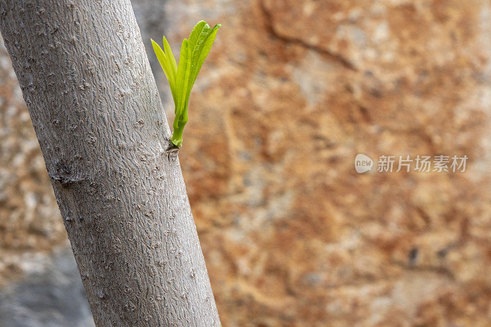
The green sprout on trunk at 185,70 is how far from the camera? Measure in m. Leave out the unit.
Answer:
0.293
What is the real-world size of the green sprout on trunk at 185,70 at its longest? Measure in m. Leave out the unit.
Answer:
0.062
